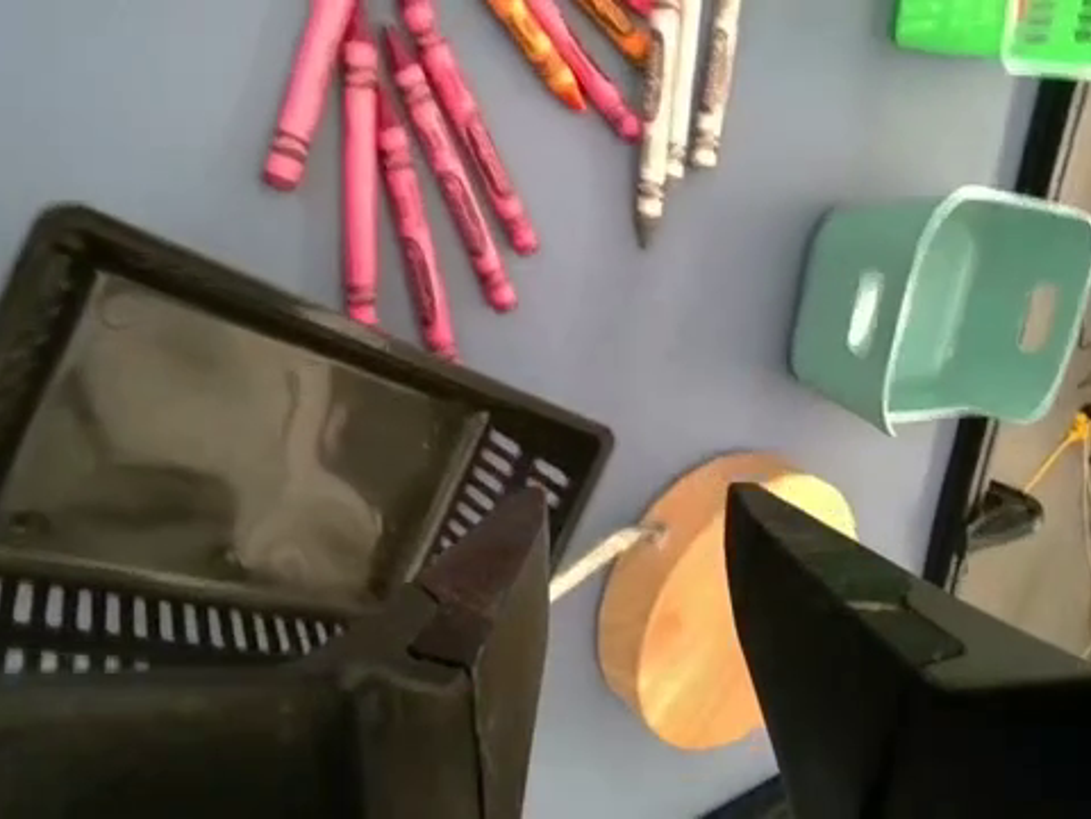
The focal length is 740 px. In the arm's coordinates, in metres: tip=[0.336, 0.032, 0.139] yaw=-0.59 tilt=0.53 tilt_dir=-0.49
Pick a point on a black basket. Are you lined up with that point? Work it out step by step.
Black basket: at (230, 487)
Spot straight below the gripper: (400, 371)
Offset right in the picture ≈ -0.042 m
Offset up in the picture ≈ -0.040 m
Picture right, in the arm's axes = (cos(yaw), sin(yaw)) = (cos(-0.59), sin(-0.59)) = (0.831, -0.556)
Picture up, in the arm's axes = (-sin(yaw), cos(yaw)) = (0.556, 0.831)
Move = offset right × picture right + offset up × picture up = -0.042 × (0.831, -0.556) + (-0.040) × (0.556, 0.831) = (-0.057, -0.010) m
Target = tip + move = (0.336, 0.032) + (-0.057, -0.010) = (0.279, 0.022) m
Distance to move = √((-0.057)² + (-0.010)²) = 0.058 m
Lined up (within 0.02 m)? 0.058 ≥ 0.02, so no
